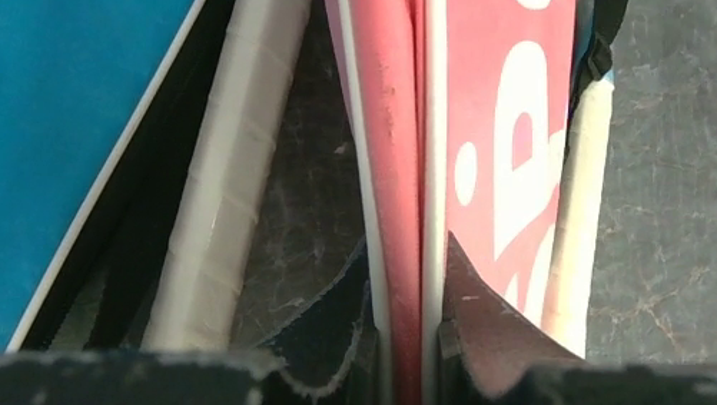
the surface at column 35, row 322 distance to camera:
0.191 m
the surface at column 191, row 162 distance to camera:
0.223 m
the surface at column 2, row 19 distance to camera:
0.186 m
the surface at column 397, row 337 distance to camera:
0.090 m
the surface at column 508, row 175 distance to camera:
0.220 m
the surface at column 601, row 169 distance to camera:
0.334 m
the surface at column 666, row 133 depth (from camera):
0.394 m
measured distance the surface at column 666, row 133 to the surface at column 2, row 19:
0.373 m
